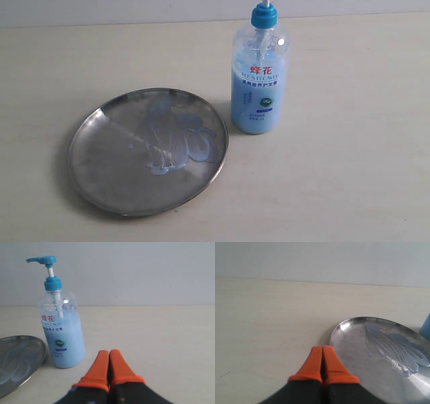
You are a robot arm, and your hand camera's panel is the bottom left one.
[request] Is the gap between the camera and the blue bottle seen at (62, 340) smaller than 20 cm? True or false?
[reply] False.
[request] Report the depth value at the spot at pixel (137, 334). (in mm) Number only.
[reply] 512
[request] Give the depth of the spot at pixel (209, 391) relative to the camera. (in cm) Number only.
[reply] 32.0
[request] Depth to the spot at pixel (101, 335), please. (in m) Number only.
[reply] 0.528
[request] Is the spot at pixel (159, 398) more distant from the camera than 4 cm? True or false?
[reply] True.
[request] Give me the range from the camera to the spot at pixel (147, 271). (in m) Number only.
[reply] 0.619
